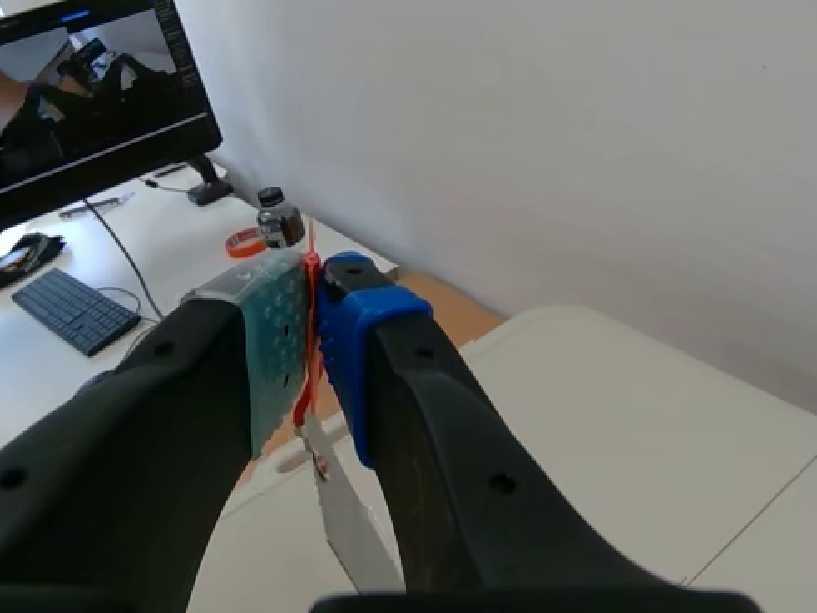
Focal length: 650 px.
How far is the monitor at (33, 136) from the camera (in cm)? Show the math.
Real size ~ 36.0 cm
Edge pixels: (0, 18), (54, 207)
Apparent size = sqrt((54 - 0)**2 + (207 - 18)**2) = 197 px
Distance = focal length * real size / apparent size = 650 * 36.0 / 197 = 118.8 cm
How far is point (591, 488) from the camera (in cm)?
46.4
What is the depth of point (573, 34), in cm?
67.0
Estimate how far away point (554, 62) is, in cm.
70.6
